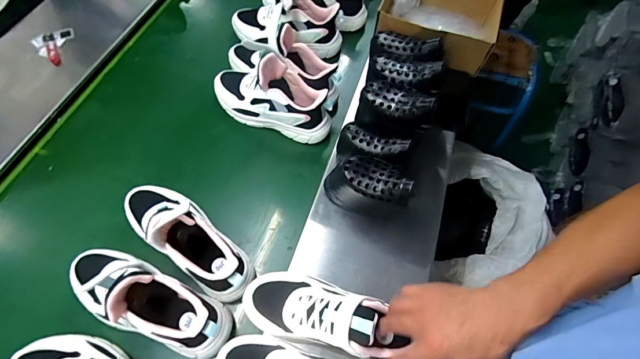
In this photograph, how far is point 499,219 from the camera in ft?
3.379

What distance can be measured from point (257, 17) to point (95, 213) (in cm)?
56.3

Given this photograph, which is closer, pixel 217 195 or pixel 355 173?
pixel 355 173

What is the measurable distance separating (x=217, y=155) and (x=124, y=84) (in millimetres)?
302

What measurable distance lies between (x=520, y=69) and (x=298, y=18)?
0.742m

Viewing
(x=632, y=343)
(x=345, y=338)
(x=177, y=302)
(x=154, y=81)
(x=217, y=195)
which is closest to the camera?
(x=632, y=343)

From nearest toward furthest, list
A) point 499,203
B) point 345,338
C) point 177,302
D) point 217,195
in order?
1. point 345,338
2. point 177,302
3. point 217,195
4. point 499,203

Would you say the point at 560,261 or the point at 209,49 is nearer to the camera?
the point at 560,261

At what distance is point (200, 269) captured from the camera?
1.695 ft

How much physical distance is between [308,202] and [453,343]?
0.376 m

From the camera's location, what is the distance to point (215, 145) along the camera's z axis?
754mm

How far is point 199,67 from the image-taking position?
84.8 cm

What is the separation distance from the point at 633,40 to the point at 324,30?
1471mm

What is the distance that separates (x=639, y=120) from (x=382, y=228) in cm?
132.1

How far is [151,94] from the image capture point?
81.5 cm

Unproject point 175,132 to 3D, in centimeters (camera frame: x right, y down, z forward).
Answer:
(-33.2, -10.8, 78.6)

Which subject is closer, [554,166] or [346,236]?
[346,236]

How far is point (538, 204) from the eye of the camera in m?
1.026

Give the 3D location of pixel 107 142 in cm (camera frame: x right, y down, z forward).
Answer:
(-45.2, -7.9, 73.0)

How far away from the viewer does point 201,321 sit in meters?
0.468

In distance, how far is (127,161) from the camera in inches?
28.03

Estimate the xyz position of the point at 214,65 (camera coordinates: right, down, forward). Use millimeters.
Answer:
(-260, -282, 846)

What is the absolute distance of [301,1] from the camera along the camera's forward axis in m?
0.798
